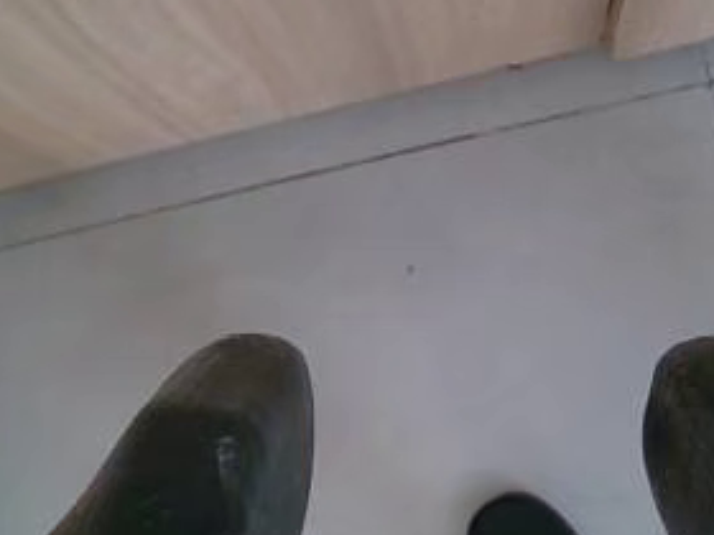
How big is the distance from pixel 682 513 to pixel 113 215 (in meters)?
0.669

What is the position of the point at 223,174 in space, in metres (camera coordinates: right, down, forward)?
(-0.090, -0.062, 0.720)

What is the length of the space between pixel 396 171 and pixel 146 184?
17.2 cm

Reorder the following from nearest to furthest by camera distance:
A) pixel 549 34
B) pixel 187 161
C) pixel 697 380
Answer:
pixel 697 380, pixel 549 34, pixel 187 161

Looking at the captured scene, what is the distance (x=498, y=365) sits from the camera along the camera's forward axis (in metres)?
0.683

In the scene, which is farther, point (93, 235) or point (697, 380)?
point (93, 235)

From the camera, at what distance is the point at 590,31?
652 mm

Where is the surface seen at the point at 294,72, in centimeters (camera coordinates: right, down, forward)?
(-3.6, -11.5, 62.9)

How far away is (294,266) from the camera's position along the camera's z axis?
27.80 inches

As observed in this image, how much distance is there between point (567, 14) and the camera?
61.4cm

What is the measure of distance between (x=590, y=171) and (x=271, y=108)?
21.3 centimetres

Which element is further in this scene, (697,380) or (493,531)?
(493,531)

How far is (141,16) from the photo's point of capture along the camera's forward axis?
511 mm

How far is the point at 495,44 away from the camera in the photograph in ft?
2.081

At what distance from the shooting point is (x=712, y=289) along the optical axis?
67.1 cm

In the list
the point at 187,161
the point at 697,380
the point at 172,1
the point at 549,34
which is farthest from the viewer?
the point at 187,161

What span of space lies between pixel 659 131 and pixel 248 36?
287 mm

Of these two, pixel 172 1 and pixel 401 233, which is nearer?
pixel 172 1

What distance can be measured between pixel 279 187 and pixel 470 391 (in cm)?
18.8

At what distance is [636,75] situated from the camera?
2.271ft

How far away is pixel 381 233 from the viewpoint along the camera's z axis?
70.2 centimetres

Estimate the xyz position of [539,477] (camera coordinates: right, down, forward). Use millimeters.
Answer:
(119, 138, 672)

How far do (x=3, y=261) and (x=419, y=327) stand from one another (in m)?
0.290
